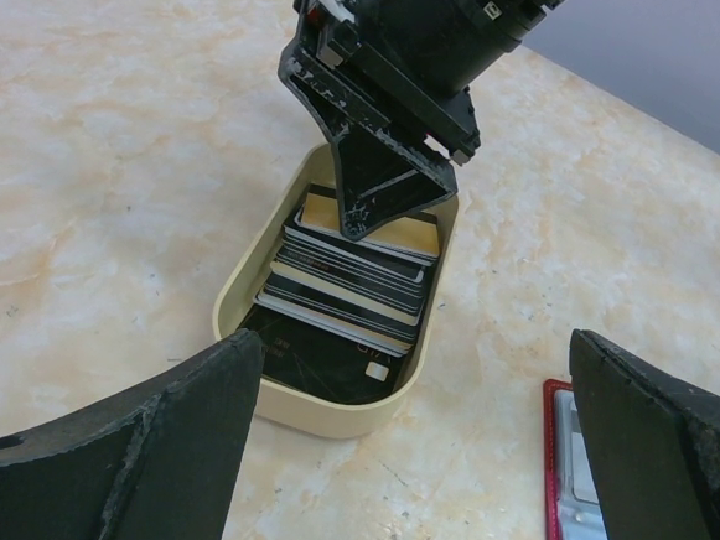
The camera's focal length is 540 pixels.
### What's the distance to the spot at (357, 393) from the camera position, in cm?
It's 27.2 cm away.

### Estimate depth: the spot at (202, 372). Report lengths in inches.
4.5 in or so.

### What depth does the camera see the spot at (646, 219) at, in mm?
The camera is 435 mm from the spot at (646, 219).

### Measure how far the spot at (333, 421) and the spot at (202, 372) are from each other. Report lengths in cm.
It's about 14.5 cm.

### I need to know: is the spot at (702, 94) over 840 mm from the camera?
No.

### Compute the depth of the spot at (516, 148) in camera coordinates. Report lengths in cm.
That's 46.4 cm.

